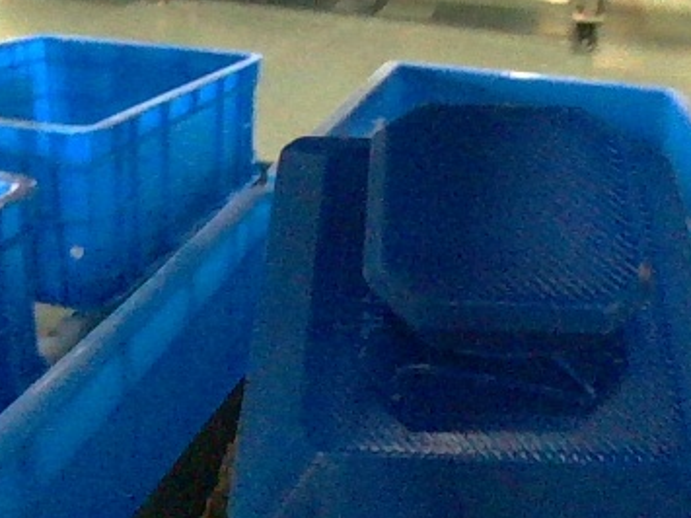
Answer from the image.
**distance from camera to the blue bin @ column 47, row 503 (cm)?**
~29.4 centimetres

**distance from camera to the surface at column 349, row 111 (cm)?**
~69.8 centimetres

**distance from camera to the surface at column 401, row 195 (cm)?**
~7.1 centimetres

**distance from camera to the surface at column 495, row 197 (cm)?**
~7.0 centimetres

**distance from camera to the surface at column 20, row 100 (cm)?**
~100.1 centimetres

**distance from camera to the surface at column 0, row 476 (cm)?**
~26.4 centimetres

